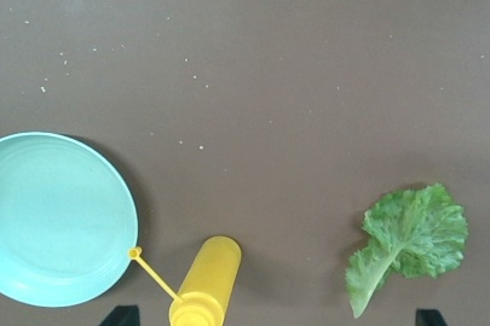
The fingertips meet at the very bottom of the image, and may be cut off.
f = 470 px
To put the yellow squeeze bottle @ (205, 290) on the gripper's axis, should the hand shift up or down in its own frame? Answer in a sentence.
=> In gripper coordinates, the vertical direction toward the yellow squeeze bottle @ (205, 290) is down.
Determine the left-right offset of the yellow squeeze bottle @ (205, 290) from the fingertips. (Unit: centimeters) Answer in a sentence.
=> Measured left/right from the fingertips, the yellow squeeze bottle @ (205, 290) sits 8.1 cm left.
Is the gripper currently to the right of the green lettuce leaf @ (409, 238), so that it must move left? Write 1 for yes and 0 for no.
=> 0
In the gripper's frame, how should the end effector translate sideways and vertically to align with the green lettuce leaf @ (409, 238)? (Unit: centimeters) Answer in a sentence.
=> Aligning the claw with the green lettuce leaf @ (409, 238) in the gripper frame takes 12.2 cm right and 8.1 cm down.
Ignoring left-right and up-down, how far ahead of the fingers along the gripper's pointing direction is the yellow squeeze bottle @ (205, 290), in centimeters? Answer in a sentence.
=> The approach-axis offset between the TCP and the yellow squeeze bottle @ (205, 290) is 23.7 cm.
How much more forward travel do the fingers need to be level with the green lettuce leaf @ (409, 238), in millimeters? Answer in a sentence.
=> Along where the gripper points, the separation between its tips and the green lettuce leaf @ (409, 238) is 349 mm.
